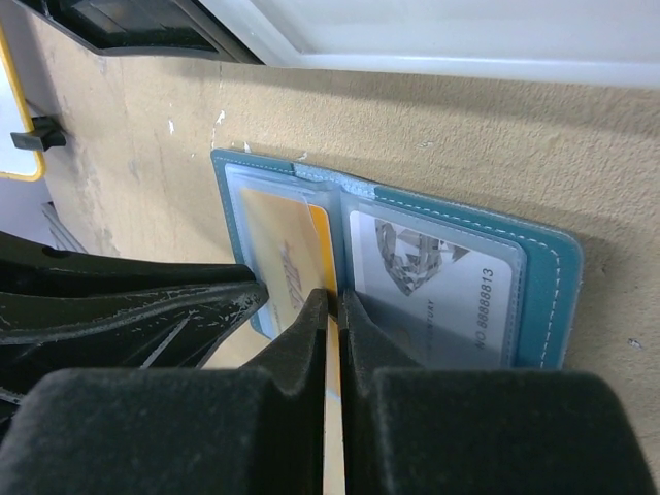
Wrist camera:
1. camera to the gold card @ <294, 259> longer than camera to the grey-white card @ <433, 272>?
yep
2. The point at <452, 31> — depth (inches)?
Roughly 2.4in from the viewpoint.
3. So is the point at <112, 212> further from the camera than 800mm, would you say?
nope
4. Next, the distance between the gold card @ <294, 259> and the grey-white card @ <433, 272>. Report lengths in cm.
I get 6.3cm.
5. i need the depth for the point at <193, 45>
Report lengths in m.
The depth is 0.118m.
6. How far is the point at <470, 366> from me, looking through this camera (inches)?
About 4.7in.
